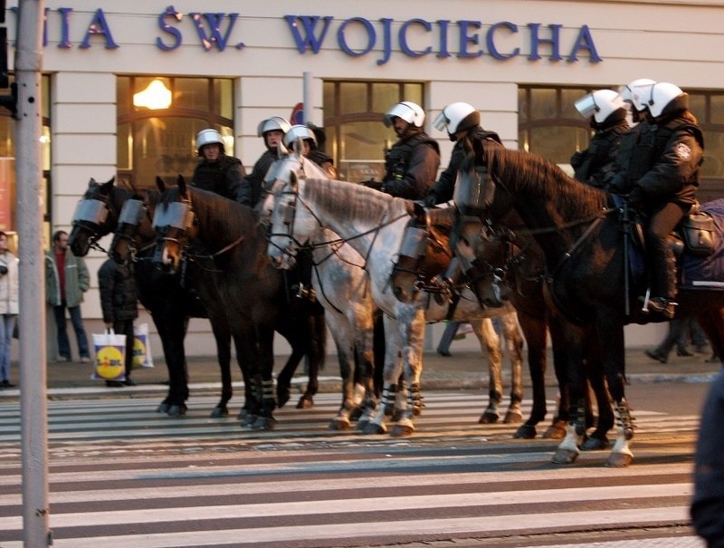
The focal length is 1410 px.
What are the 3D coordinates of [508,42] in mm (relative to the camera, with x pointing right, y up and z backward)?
(2472, 3918, -23891)

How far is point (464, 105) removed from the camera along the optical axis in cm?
1171

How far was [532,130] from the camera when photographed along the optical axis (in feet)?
79.8

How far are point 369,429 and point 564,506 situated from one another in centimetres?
396

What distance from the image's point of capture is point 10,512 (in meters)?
8.54

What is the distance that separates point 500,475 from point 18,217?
443 centimetres

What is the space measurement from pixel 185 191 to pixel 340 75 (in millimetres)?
10350

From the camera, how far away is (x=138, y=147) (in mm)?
22500

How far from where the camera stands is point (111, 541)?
299 inches

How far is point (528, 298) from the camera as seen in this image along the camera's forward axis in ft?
37.1

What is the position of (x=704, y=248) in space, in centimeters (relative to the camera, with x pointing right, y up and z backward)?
(243, 18, -1004)

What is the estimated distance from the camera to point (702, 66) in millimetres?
24812

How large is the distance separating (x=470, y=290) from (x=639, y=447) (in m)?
1.99

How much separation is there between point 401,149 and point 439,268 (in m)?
1.37

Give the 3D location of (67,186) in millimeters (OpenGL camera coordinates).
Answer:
(-4594, 1369, -22031)

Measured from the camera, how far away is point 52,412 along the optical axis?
1568 centimetres

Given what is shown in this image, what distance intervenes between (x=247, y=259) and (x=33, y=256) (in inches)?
257

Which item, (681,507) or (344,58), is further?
(344,58)

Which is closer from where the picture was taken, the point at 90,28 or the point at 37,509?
the point at 37,509

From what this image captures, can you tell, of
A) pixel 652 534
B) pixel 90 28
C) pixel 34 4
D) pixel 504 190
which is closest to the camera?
pixel 34 4

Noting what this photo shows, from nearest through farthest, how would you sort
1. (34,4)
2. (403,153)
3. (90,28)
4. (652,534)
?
(34,4) → (652,534) → (403,153) → (90,28)

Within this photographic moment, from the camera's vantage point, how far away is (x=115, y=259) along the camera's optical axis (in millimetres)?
13867

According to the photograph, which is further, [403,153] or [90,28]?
[90,28]
